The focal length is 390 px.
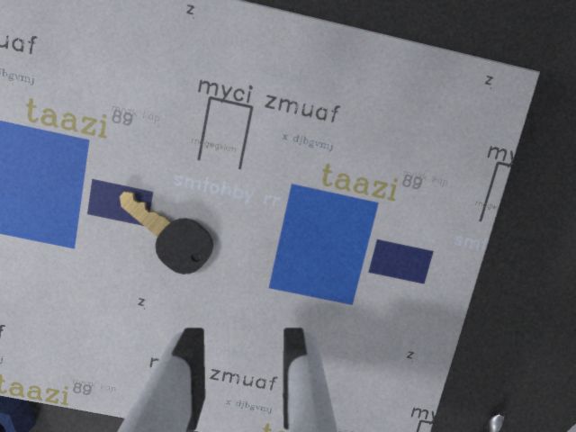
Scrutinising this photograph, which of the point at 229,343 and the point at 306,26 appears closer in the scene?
the point at 306,26

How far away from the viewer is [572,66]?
0.742 feet

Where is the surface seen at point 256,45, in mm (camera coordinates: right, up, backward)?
(-12, 66, -153)

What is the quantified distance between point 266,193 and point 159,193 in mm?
44

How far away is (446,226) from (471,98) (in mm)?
52

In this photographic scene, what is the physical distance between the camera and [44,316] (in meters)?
0.169

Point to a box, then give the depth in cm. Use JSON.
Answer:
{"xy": [283, 185], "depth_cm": 16.2}

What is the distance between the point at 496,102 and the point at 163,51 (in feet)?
0.437

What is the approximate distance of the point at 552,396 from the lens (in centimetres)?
26.0

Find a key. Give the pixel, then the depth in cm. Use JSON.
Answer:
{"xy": [172, 237], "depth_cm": 16.1}

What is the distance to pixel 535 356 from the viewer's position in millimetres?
255

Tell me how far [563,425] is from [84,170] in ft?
1.075

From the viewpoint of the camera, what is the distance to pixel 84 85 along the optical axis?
154mm

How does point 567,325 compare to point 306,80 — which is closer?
point 306,80

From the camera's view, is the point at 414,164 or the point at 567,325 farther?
the point at 567,325

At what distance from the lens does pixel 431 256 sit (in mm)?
167

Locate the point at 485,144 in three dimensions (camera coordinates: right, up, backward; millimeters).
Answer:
(81, 29, -160)

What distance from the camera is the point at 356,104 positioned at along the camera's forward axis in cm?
15.7

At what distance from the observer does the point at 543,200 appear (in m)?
0.238
